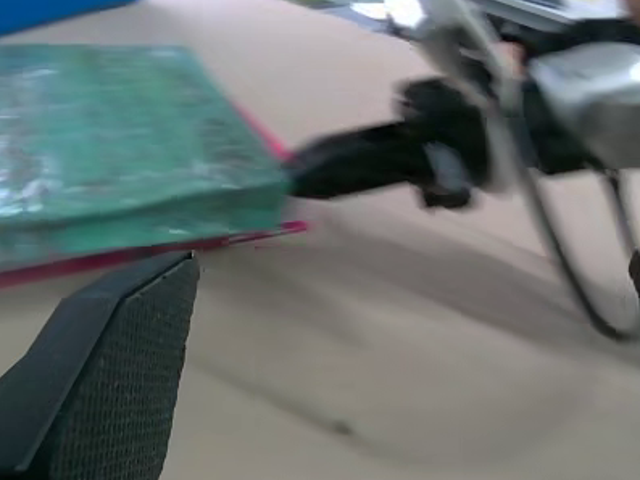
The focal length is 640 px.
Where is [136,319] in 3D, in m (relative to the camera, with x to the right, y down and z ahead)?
(-0.022, 0.010, 0.079)

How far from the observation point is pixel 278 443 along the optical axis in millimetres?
229

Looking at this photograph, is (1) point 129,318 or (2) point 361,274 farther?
(2) point 361,274

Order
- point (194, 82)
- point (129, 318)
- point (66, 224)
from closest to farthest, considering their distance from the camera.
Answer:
1. point (129, 318)
2. point (66, 224)
3. point (194, 82)

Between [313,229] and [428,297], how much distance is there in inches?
2.90

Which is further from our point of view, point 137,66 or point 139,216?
point 137,66

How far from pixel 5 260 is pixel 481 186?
21.1 cm

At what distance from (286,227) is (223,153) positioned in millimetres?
59

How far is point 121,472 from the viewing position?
72 mm

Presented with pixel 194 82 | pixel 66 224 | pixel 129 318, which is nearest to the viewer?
pixel 129 318

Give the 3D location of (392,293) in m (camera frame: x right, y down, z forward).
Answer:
(0.036, 0.026, 0.312)

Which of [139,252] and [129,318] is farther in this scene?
[139,252]

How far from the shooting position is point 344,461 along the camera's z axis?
8.95 inches

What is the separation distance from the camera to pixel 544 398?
0.887 feet

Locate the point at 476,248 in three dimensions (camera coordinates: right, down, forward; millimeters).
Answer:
(88, 5, 354)

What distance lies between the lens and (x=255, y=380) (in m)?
0.25

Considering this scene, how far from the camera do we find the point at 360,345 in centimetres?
27.9

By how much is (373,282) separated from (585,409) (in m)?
0.11

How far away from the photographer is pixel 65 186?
0.26 m

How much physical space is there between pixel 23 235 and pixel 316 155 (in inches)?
5.35

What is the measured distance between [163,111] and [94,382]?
279 millimetres

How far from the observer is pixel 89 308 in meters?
0.08

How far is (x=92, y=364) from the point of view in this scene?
0.07 meters
